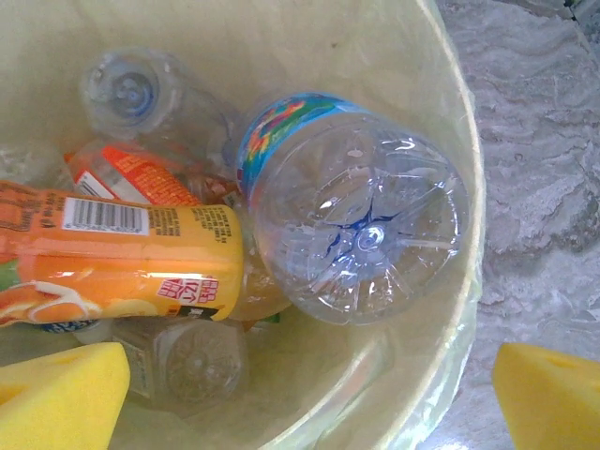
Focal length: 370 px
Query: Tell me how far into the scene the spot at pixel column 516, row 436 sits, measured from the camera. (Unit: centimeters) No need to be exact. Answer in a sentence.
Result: The spot at pixel column 516, row 436 lies at roughly 8 cm from the camera.
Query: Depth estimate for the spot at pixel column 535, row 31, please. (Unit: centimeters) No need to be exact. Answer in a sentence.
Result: Seen from the camera, the spot at pixel column 535, row 31 lies at a depth of 58 cm.
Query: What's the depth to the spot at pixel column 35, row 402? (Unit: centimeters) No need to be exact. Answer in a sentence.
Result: The range from the camera to the spot at pixel column 35, row 402 is 6 cm.
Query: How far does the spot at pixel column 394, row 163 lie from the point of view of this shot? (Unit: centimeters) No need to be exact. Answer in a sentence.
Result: Measured from the camera, the spot at pixel column 394, row 163 is 13 cm away.
